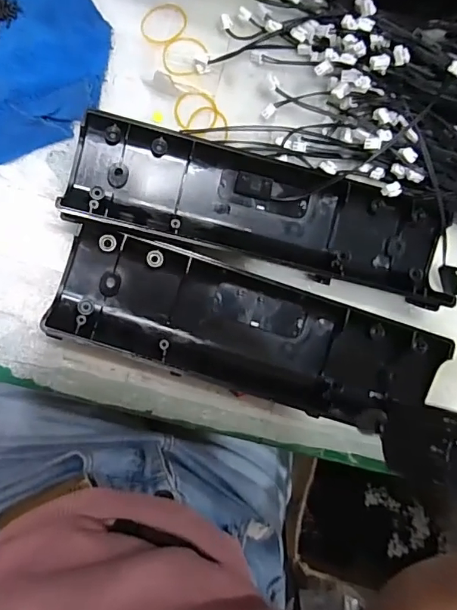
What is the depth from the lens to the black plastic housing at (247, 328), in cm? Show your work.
Opposite edges: (63, 274), (429, 390)
Physical size parallel to the image plane ≈ 24.0 cm
Size in the image = √((429 - 63)² + (390 - 274)²) = 384 px
Focal length ≈ 480 px
Depth = focal length × physical size / size in the image = 480 × 24.0 / 384 = 30.0 cm
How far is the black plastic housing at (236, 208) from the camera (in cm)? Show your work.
Opposite edges: (71, 170), (456, 271)
Physical size parallel to the image plane ≈ 25.9 cm
Size in the image = √((456 - 71)² + (271 - 170)²) = 398 px
Depth = focal length × physical size / size in the image = 480 × 25.9 / 398 = 31.2 cm
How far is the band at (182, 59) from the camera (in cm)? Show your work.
Opposite edges: (162, 56), (208, 56)
Physical size parallel to the image plane ≈ 3.1 cm
Size in the image = 208 - 162 = 46 px
Depth = focal length × physical size / size in the image = 480 × 3.1 / 46 = 32.3 cm
